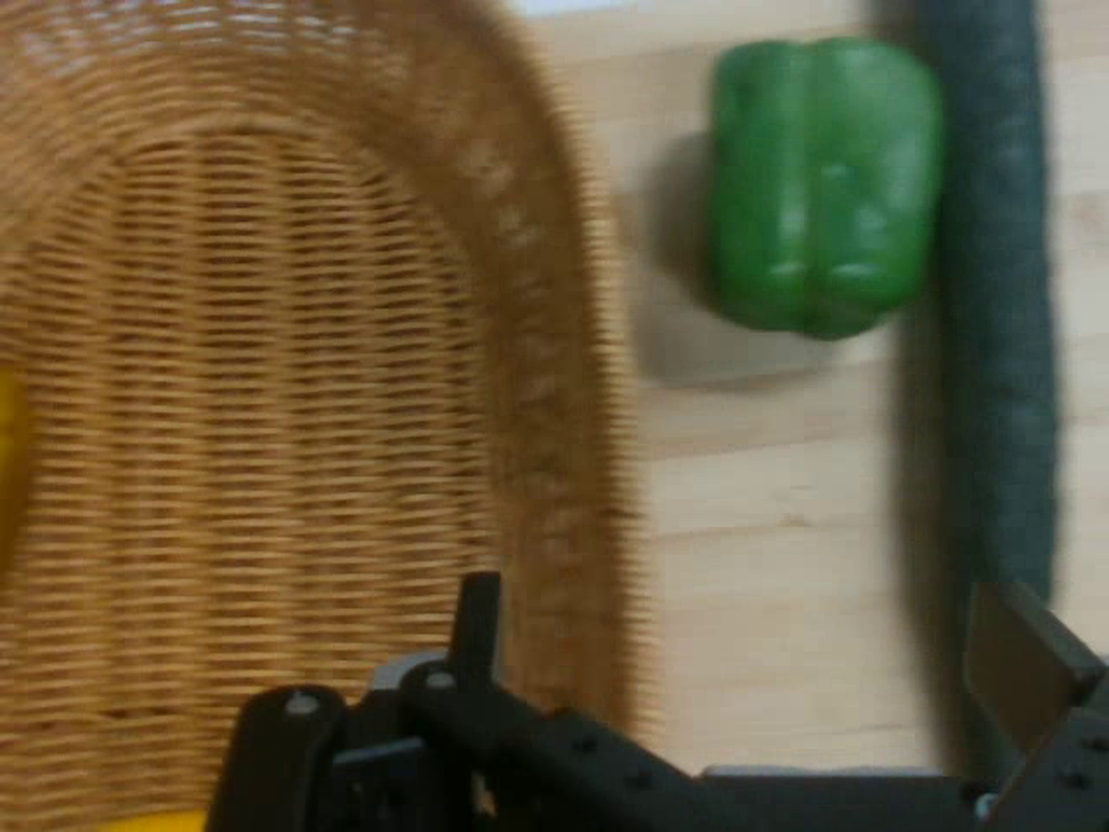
**Question:** What would you say the width of the green pepper @ 829,125 is?
A) 0.4 inches
B) 1.3 inches
C) 2.4 inches
D) 0.7 inches
**Answer:** C

